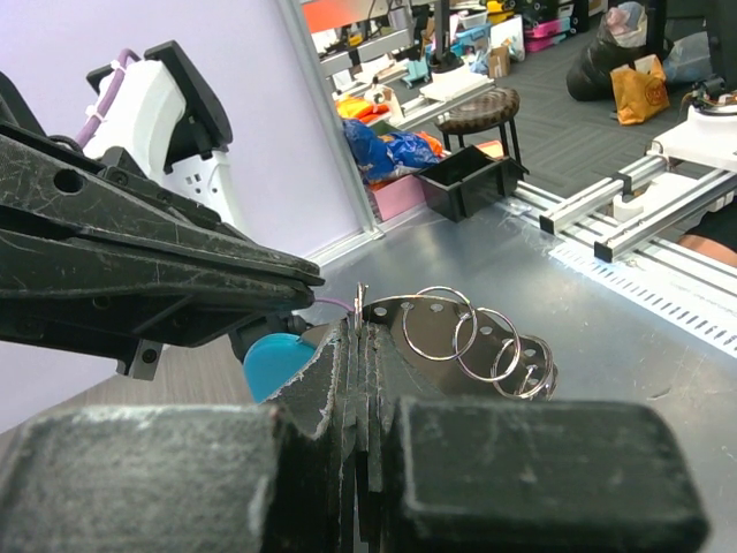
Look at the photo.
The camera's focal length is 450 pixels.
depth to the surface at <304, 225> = 865 millimetres
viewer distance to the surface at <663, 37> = 2580 millimetres
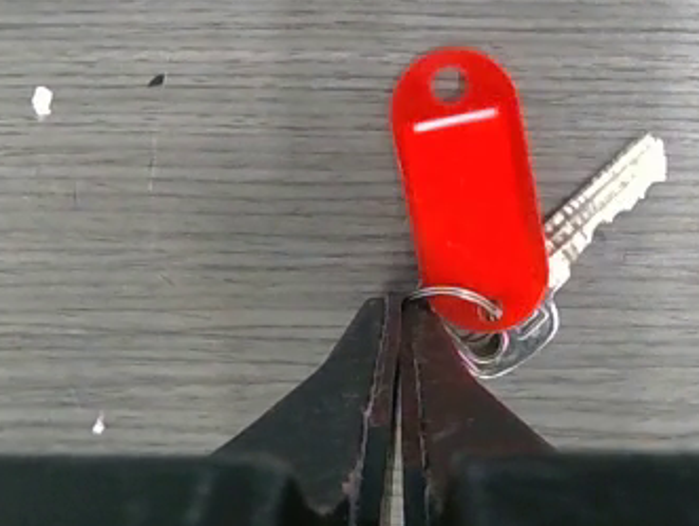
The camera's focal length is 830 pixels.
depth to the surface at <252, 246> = 151 millimetres
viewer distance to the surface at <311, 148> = 146 millimetres
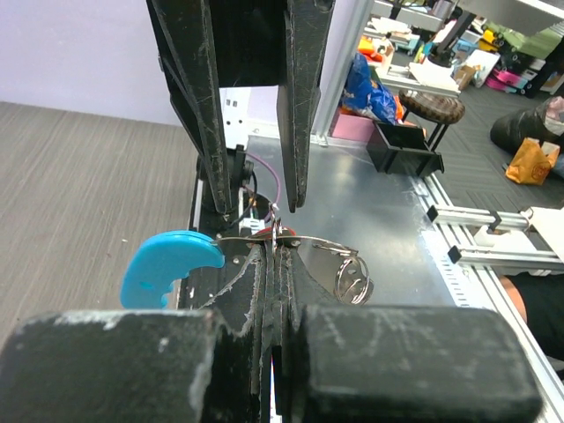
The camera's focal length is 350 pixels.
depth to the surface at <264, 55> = 150 millimetres
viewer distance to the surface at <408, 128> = 880 millimetres
